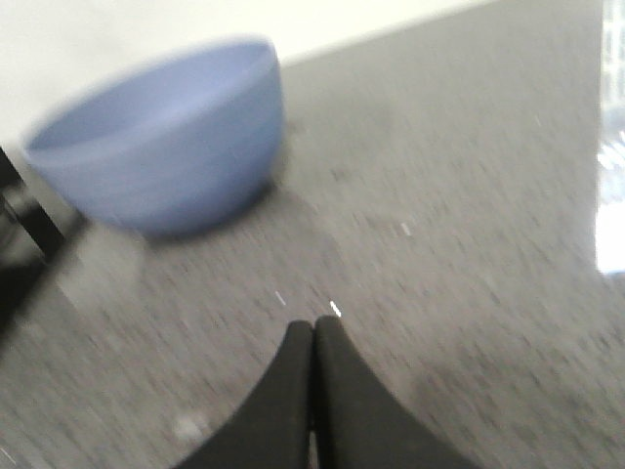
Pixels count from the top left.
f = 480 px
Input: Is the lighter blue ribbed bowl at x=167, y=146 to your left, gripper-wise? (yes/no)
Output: yes
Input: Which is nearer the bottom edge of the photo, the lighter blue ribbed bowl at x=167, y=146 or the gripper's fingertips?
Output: the gripper's fingertips
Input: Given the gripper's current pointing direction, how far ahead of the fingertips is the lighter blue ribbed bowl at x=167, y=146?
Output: roughly 113 mm
